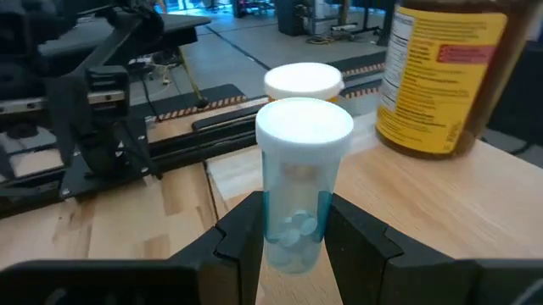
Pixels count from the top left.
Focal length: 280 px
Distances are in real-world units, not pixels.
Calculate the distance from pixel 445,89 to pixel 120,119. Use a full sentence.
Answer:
The actual distance between pixel 445,89 and pixel 120,119 is close to 0.298m.
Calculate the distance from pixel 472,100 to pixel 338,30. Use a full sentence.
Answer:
The actual distance between pixel 472,100 and pixel 338,30 is close to 4.695m.
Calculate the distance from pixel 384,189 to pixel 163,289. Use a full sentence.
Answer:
The actual distance between pixel 384,189 and pixel 163,289 is close to 0.162m.
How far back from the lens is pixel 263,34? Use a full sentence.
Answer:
Measured from the camera, pixel 263,34 is 4.989m away.
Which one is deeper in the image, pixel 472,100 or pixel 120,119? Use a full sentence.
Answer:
For pixel 120,119 versus pixel 472,100, the deeper object is pixel 120,119.
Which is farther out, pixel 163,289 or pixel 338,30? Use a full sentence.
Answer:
Of the pair pixel 163,289 and pixel 338,30, the one farther out is pixel 338,30.
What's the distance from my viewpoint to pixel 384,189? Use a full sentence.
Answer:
From where the picture was taken, pixel 384,189 is about 0.173m away.
